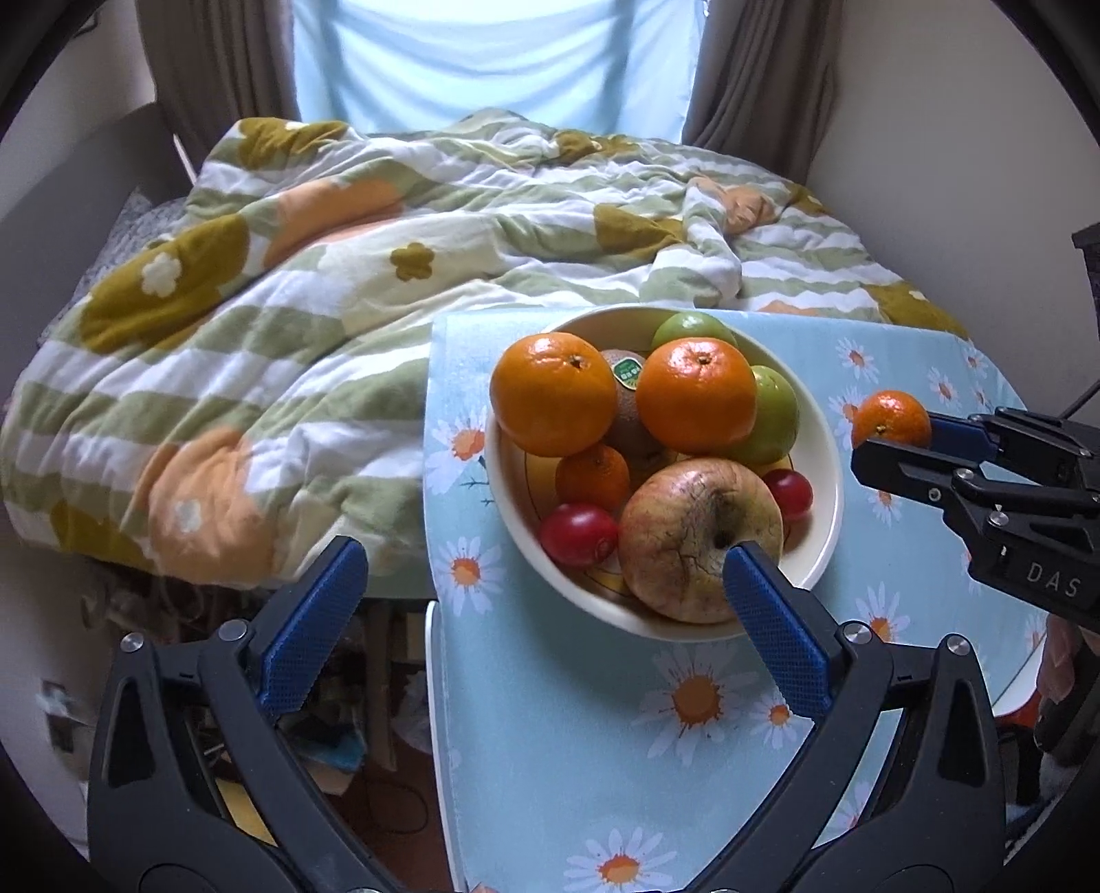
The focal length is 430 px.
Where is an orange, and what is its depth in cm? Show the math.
Pixel: (551, 385)
Edges: (493, 411), (614, 377)
Apparent size = sqrt((614 - 493)^2 + (411 - 377)^2) = 126 px
Actual size ≈ 5.4 cm
Distance from the camera = focal length * actual size / apparent size = 430 * 5.4 / 126 = 18.4 cm
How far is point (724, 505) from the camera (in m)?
0.15
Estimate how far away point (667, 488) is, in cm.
15.5
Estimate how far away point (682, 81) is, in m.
1.06
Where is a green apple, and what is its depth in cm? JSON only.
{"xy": [689, 323], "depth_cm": 23.0}
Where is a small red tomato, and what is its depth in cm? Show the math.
Pixel: (578, 534)
Edges: (578, 503), (578, 567)
Apparent size = 567 - 503 = 64 px
Actual size ≈ 2.7 cm
Distance from the camera = focal length * actual size / apparent size = 430 * 2.7 / 64 = 18.1 cm
